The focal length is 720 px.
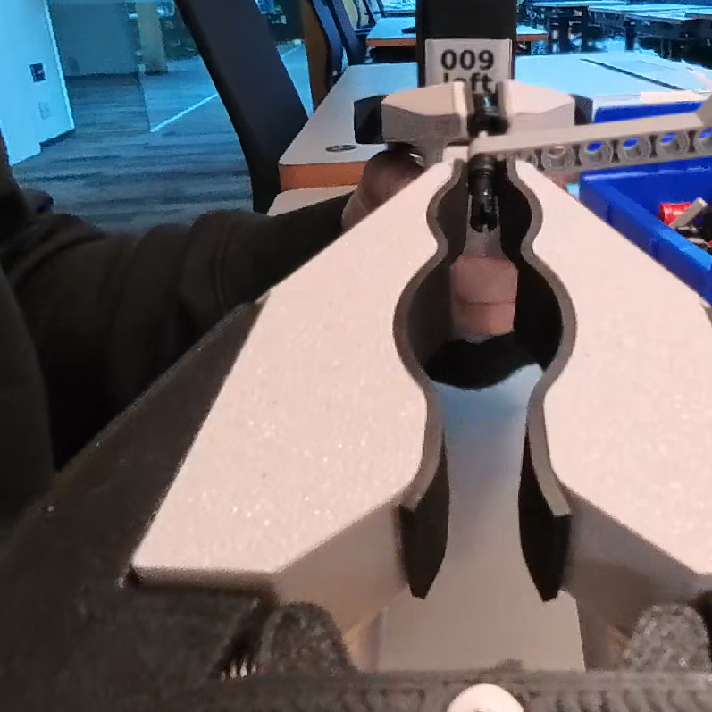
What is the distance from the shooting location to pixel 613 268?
0.095 metres

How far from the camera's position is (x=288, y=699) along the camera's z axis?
0.058 meters

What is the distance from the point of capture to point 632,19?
13.880ft

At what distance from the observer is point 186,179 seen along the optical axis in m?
3.984

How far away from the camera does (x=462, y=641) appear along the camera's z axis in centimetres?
23.3

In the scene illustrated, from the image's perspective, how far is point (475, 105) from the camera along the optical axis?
173mm

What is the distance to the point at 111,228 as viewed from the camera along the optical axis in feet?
10.913

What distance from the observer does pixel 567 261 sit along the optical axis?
98mm

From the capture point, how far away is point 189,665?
65 mm
